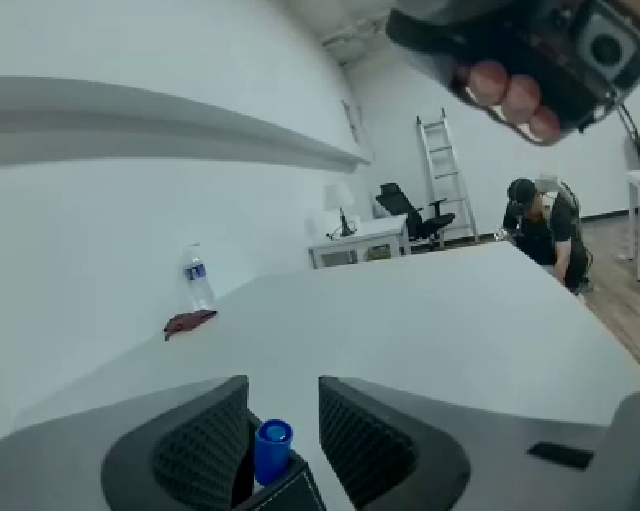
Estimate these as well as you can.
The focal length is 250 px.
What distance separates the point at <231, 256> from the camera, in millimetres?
Somewhere near 870 millimetres.
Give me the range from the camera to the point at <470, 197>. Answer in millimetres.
It's about 2921 millimetres away.
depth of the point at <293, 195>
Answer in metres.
It's 1.367 metres away.
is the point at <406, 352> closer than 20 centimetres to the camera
No
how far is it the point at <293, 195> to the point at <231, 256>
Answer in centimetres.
The distance is about 63.0 centimetres.
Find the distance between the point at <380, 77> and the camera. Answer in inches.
I'd say 116.1 inches.
